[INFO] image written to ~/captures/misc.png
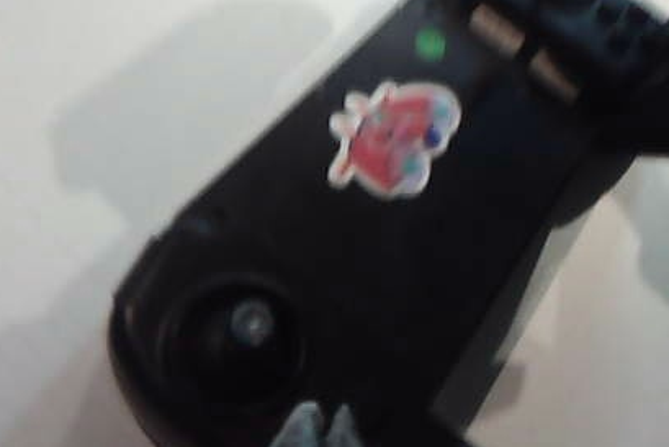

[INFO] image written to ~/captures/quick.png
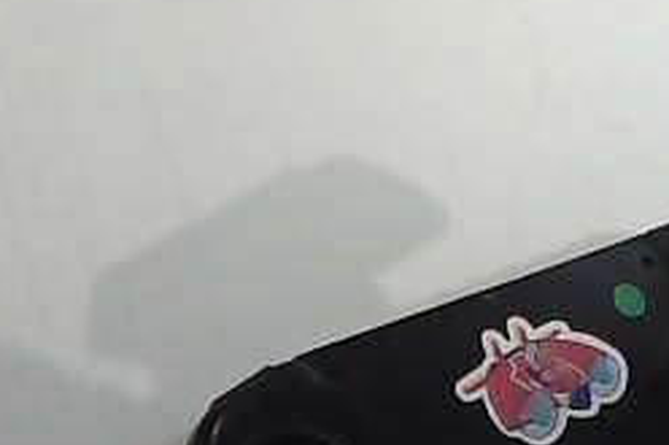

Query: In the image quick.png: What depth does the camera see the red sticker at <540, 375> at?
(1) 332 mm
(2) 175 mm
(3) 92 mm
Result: 1
